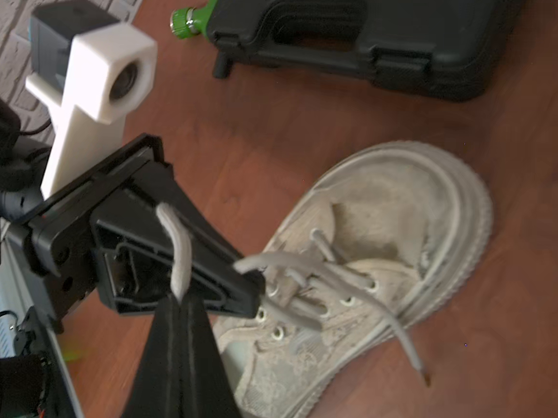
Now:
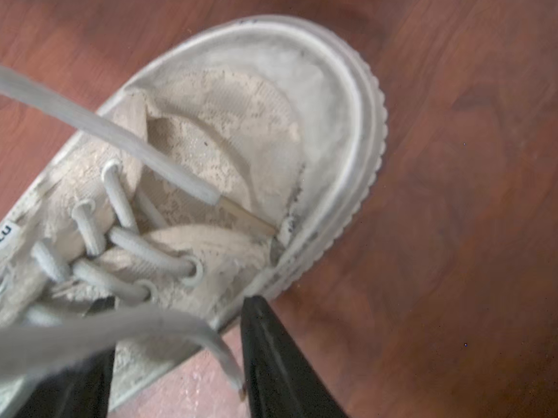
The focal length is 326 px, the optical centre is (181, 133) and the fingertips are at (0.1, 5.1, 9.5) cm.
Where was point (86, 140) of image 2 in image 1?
[296, 218]
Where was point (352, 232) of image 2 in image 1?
[488, 268]
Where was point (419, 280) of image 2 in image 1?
[549, 302]
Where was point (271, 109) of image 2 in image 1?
[402, 195]
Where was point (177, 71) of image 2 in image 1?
[343, 179]
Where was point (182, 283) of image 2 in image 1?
[368, 291]
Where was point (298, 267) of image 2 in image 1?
[440, 282]
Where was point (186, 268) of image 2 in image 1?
[370, 282]
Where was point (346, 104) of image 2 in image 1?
[446, 189]
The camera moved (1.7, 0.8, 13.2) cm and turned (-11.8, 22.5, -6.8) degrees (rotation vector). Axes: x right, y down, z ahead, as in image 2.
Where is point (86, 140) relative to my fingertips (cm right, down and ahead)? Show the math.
In image 1: (296, 218)
Lens distortion: small
Corrected for the turn = (296, 218) rotated by (11.8, -22.5, 6.8) degrees = (156, 150)
Disparity in x = 156 - 86 = 70 px
Pixels from centre = 156 - 181 = -25 px
Depth = (focal length × move right - pixels from centre × move ahead) / disparity = (326 × 1.7 - (-25) × 13.2) / 70 = (554.2 - (-330)) / 70 = 884.2 / 70 = 12.6 cm
Right of the camera = (x - centre x) × depth / focal length = (86 - 181) × 12.6 / 326 = -3.7 cm
Down from the camera = (y - centre y) × depth / focal length = (140 - 133) × 12.6 / 326 = 0.3 cm
From the fingertips = (right, down, depth) - fingertips = (-3.7, 0.3, 12.6) - (0.1, 5.1, 9.5) = (-3.8, -4.8, 3.1) cm
Is that point where the fingertips would close? no
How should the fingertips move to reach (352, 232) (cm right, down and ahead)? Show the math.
In image 1: (488, 268)
Lens distortion: small
Corrected for the turn = (488, 268) rotated by (11.8, -22.5, 6.8) degrees = (286, 194)
Disparity in x = 286 - 352 = -66 px
Pixels from centre = 286 - 181 = 105 px
Depth = (focal length × move right - pixels from centre × move ahead) / disparity = (326 × 1.7 - 105 × 13.2) / (-66) = (554.2 - 1386) / (-66) = -831.8 / (-66) = 12.6 cm
Right of the camera ≈ 6.6 cm
Down from the camera ≈ 3.6 cm
From the fingertips = (right, down, depth) - fingertips = (6.6, 3.6, 12.6) - (0.1, 5.1, 9.5) = (6.5, -1.5, 3.1) cm
Is that point where the fingertips would close? no
